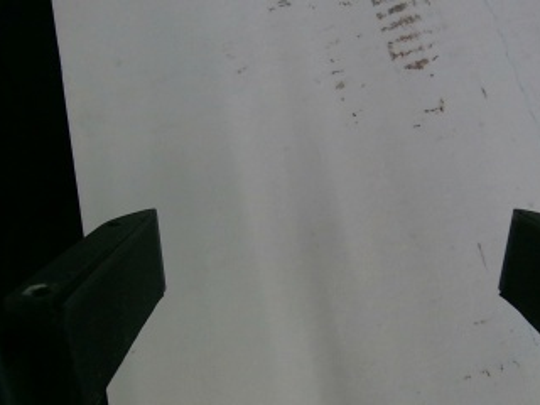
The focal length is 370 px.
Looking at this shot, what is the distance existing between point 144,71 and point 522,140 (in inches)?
10.06

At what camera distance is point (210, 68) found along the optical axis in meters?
0.255

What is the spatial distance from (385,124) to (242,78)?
101mm

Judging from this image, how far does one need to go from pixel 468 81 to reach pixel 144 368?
0.895 feet

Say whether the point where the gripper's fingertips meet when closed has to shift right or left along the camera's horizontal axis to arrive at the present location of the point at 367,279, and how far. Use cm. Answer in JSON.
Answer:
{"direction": "right", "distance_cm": 4.1}

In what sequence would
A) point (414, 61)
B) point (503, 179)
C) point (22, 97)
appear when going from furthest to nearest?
point (22, 97)
point (414, 61)
point (503, 179)

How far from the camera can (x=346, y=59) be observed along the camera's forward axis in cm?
24.5

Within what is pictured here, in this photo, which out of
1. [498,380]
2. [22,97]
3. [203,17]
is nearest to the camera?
[498,380]

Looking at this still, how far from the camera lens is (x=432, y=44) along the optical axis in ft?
0.789

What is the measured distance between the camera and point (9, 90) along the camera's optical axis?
427mm

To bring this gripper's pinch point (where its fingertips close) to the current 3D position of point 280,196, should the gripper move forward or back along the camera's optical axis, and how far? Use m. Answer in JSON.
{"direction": "forward", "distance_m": 0.121}

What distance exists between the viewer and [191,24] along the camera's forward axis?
10.34 inches

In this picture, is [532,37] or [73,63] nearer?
[532,37]

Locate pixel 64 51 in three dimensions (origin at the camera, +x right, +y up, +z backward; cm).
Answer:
(-14.4, 10.7, -26.9)

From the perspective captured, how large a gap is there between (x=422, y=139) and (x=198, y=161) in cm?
14.6

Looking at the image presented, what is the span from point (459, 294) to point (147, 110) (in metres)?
0.231

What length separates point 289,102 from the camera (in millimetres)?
244

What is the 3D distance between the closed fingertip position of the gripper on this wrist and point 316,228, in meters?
0.116

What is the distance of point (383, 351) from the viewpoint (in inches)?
8.19

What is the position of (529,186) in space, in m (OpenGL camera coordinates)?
(0.162, 0.010, -0.216)

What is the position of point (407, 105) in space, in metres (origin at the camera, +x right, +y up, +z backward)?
(0.091, 0.064, -0.235)

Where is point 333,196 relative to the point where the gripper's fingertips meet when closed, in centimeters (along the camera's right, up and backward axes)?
(2.3, 1.0, -11.8)

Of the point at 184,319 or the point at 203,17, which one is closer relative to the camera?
the point at 184,319

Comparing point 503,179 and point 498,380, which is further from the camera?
point 503,179

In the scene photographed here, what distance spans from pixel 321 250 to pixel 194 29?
17.7 centimetres

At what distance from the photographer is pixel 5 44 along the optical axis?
1.414ft

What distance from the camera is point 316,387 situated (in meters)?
0.209
